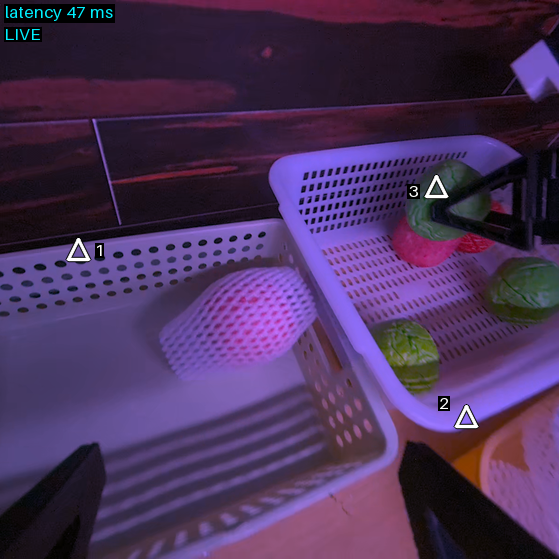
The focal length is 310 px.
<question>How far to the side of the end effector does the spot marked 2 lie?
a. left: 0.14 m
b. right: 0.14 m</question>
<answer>b</answer>
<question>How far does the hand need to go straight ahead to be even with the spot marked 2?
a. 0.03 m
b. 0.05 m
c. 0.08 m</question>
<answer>c</answer>
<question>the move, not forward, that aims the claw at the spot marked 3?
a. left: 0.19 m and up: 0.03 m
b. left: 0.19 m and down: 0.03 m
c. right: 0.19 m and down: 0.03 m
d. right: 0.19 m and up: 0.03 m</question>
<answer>d</answer>
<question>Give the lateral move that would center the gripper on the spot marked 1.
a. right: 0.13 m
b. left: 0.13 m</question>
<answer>b</answer>
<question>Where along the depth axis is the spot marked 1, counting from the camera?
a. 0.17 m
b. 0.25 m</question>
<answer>b</answer>
